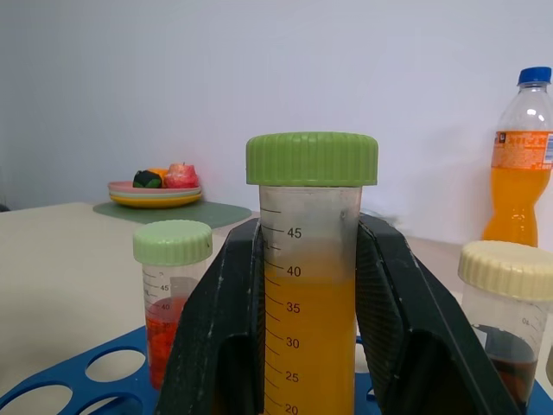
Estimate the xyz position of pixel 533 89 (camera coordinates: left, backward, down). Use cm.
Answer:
(-30.4, -39.3, -13.8)

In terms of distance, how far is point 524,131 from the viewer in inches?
15.43

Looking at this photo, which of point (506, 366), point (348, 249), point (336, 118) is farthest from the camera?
point (336, 118)

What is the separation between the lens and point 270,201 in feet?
0.28

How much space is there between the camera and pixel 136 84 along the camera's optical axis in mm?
839

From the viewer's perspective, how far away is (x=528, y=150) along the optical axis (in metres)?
0.39

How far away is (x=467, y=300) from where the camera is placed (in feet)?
0.46

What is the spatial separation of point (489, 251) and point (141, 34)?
0.90 metres

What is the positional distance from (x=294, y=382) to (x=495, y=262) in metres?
0.09

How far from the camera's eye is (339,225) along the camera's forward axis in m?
0.08

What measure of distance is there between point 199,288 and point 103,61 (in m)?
0.99

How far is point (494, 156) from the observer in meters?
0.42

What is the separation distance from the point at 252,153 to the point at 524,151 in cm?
43.0

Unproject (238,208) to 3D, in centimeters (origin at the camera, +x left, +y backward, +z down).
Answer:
(7.5, -74.2, 0.3)

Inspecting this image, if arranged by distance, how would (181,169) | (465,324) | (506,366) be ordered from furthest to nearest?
(181,169) > (506,366) > (465,324)

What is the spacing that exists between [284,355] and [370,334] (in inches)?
1.04

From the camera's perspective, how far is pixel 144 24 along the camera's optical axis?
80.0cm

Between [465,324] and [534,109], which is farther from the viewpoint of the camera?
[534,109]

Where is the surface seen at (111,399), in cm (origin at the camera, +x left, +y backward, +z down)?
(7.5, -15.5, 8.9)

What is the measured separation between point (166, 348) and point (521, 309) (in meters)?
0.14

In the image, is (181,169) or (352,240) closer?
(352,240)

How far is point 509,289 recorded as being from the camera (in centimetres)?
12.4

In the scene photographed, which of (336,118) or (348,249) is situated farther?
(336,118)
